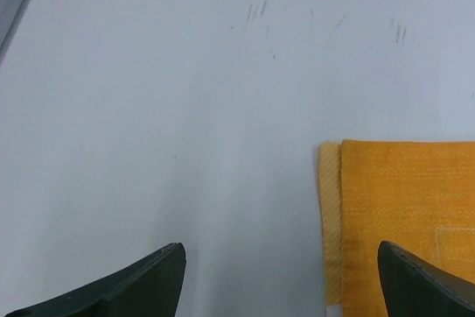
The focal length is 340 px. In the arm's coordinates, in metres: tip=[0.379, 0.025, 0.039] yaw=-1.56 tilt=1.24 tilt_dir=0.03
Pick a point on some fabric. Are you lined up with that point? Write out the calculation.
Fabric: at (468, 207)
Spot straight below the gripper: (282, 263)
Offset right in the picture ≈ 0.093 m
Offset up in the picture ≈ 0.026 m
Picture right, in the arm's axes = (cos(yaw), sin(yaw)) = (cos(-1.56), sin(-1.56)) = (0.011, -1.000)
Picture up, in the arm's axes = (-sin(yaw), cos(yaw)) = (1.000, 0.011)
Move = offset right × picture right + offset up × picture up = 0.093 × (0.011, -1.000) + 0.026 × (1.000, 0.011) = (0.027, -0.093) m
New position = tip + move = (0.379, 0.025) + (0.027, -0.093) = (0.406, -0.068) m
Length of the move = √(0.027² + (-0.093)²) = 0.097 m
Lined up (within 0.02 m)? 0.097 ≥ 0.02, so no
